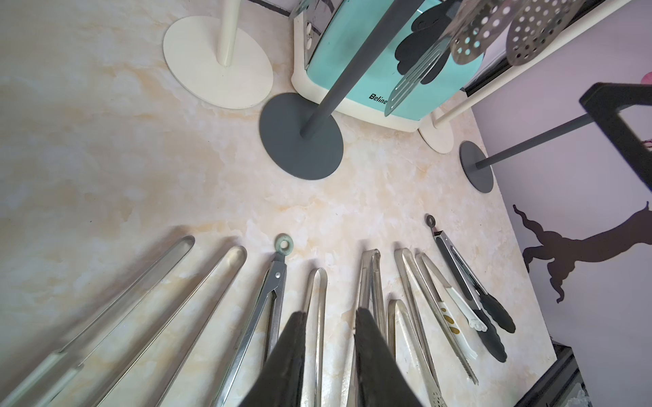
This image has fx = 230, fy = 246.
Prompt: Before grasping the perforated steel blade at 544,17, should you move the gripper right?
Response: yes

Prompt: how far till the fingertips are even with the perforated steel blade at 544,17
Response: approx. 133 millimeters

Prompt: how much up/down does the arm need to go, in the gripper's own frame, to face the perforated steel blade at 544,17 straight on
Response: 121 millimeters up

